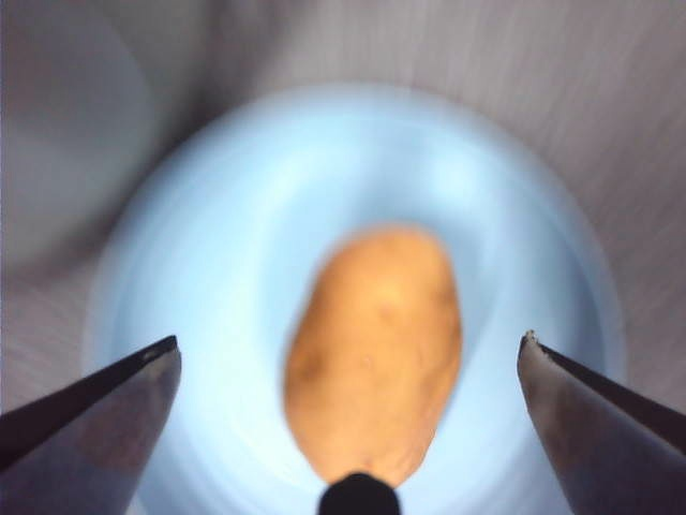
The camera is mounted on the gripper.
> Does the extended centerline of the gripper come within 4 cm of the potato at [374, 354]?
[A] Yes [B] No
A
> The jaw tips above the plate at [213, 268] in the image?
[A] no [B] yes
A
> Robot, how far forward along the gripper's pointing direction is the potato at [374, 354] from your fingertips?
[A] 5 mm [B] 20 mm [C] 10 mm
B
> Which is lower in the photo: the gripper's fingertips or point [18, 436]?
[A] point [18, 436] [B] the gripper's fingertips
A
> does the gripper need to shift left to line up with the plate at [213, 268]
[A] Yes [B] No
A
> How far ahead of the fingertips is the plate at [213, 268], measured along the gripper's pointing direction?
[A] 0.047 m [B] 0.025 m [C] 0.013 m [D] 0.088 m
D
